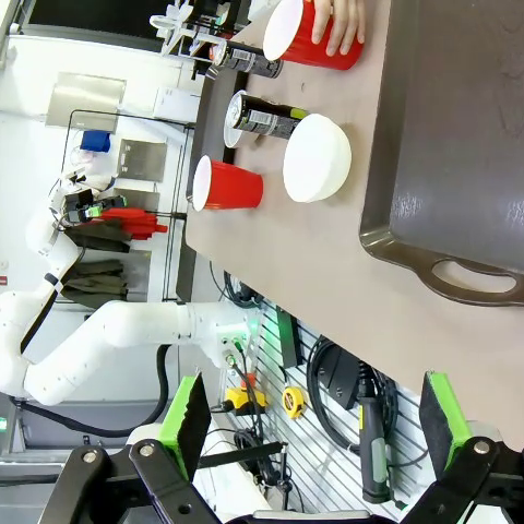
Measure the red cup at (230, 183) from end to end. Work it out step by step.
Physical span ≈ 12.8 cm
Endpoints: (193, 183), (262, 183)
Span in the image = 262 − 193 = 69 px
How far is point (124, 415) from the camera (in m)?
4.54
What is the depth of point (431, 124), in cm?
36.5
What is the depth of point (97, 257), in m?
3.84
